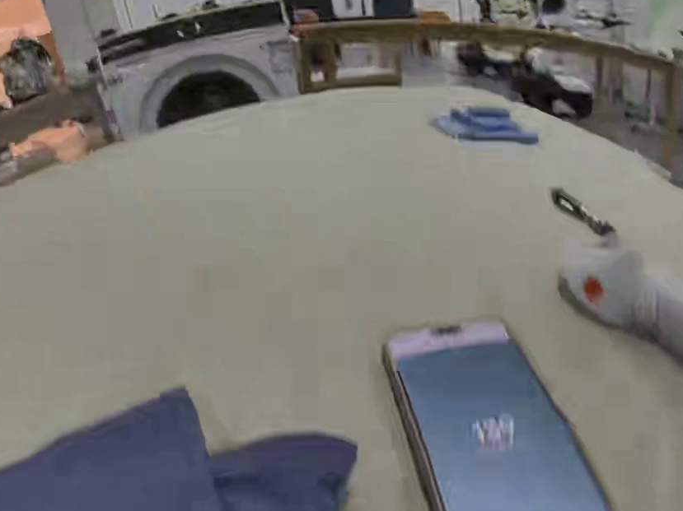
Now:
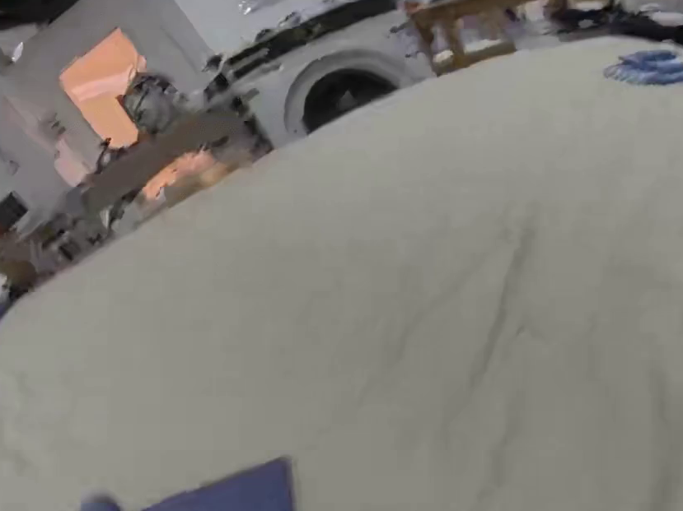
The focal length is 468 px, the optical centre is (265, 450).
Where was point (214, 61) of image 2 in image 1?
[105, 35]
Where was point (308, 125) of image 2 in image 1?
[160, 121]
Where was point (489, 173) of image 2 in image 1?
[236, 210]
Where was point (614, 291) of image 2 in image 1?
[251, 345]
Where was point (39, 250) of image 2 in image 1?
out of view
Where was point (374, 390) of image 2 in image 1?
[27, 415]
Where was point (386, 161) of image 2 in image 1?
[170, 182]
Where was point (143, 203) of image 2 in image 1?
out of view
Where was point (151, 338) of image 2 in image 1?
out of view
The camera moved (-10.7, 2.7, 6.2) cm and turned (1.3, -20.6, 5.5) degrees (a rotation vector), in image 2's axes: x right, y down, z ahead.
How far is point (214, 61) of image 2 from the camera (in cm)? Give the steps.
Match in image 1: (105, 35)
Lens distortion: too large to triangulate
Estimated depth: about 216.0 cm
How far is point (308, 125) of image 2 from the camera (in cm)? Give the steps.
Match in image 1: (160, 121)
Lens distortion: too large to triangulate
Estimated depth: about 129.9 cm
